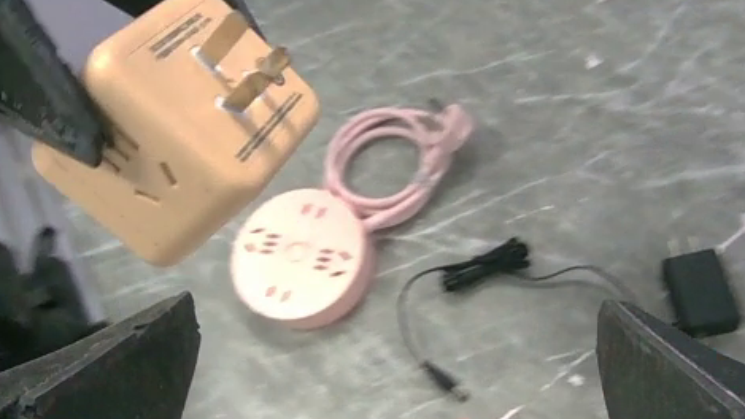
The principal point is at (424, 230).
Along the camera's axes (x right, y down, z forward), how many millimeters is the tan plug adapter from the gripper's fingertips in x, in y, and in z? Make each value positive if it lies on that axis's positive side of the fingertips.
(-56, -57, 41)

How far and in which direction is the small pink charger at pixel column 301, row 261 from the gripper's fingertips? Give it as x, y, z in millimeters using camera axes x right, y down, z forward.
(-82, 4, 344)

